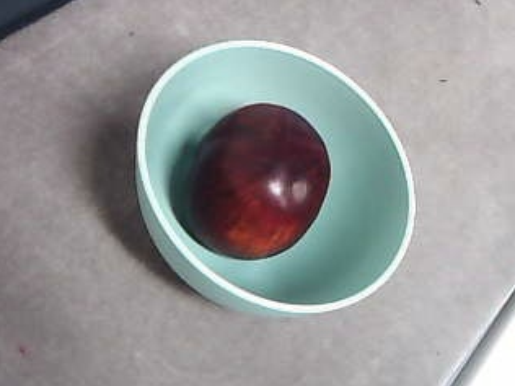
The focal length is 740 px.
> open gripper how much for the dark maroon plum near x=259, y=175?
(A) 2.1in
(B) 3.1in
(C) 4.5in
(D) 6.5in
A
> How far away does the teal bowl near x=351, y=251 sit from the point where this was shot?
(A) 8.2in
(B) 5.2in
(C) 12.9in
C
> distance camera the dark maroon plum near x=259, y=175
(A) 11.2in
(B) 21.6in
A
